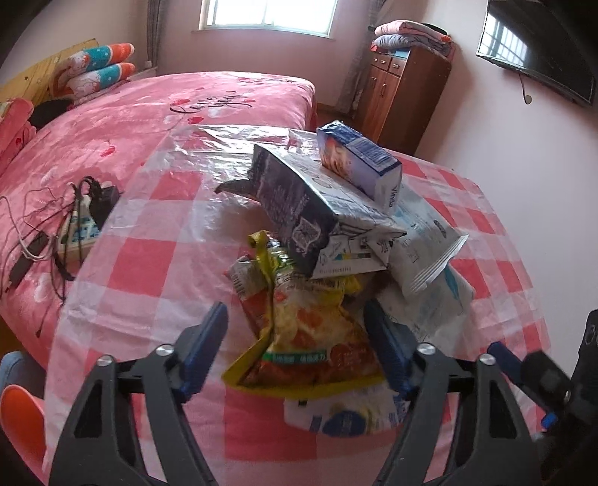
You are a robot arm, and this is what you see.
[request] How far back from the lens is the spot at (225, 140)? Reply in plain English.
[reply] The camera sees the spot at (225, 140) at a depth of 0.30 m.
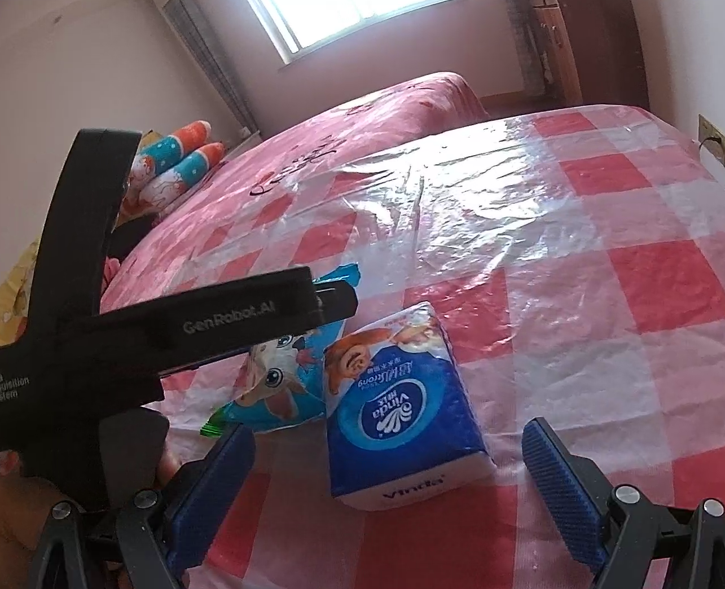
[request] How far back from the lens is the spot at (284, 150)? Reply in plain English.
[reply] The camera sees the spot at (284, 150) at a depth of 1.27 m.
